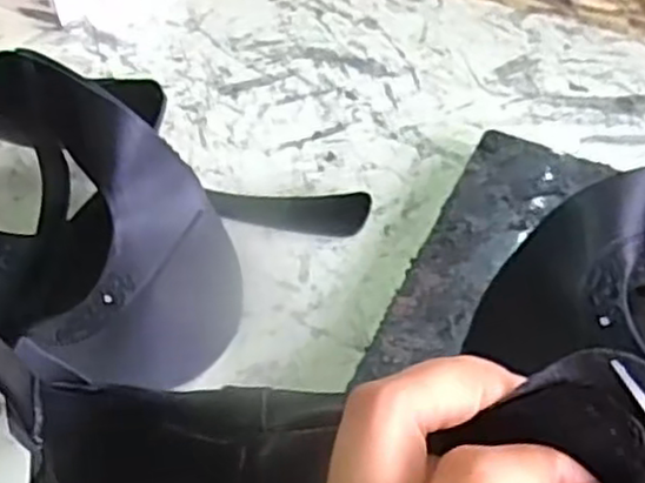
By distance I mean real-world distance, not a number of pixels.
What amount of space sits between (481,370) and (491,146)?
1.148 feet

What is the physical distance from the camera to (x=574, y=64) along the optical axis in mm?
629

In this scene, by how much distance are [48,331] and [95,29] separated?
1.045ft

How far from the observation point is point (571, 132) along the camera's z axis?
58.5 cm

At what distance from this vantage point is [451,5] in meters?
0.672

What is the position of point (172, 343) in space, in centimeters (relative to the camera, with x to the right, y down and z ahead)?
(-8.5, 5.8, 46.0)

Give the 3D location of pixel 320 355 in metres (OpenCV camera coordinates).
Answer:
(-0.002, 0.064, 0.467)

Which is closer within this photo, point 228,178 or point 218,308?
point 218,308

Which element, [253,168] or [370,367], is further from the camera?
[253,168]

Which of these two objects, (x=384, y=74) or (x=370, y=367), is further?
(x=384, y=74)

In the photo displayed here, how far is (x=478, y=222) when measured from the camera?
0.502 meters

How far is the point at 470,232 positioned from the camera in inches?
19.60

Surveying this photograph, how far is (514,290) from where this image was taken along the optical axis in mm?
439

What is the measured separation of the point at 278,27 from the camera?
0.651 meters

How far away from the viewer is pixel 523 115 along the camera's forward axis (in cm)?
59.4

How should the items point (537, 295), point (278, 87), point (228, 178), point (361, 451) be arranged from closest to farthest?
point (361, 451) → point (537, 295) → point (228, 178) → point (278, 87)

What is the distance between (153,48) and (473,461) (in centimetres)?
51.6

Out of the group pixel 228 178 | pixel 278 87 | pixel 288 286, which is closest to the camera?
pixel 288 286

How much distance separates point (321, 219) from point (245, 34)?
0.200 meters

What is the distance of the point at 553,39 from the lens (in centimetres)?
64.6

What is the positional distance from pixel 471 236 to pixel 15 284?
0.269 meters

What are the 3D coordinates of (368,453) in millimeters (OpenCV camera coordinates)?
(10, 48, 190)

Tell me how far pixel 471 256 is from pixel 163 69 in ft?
0.922
